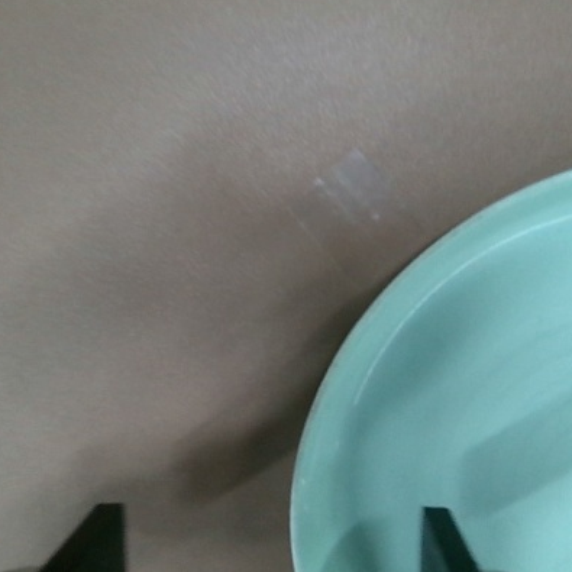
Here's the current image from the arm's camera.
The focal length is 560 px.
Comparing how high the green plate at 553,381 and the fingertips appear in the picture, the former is higher.
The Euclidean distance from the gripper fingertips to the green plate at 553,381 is 8.9 centimeters.
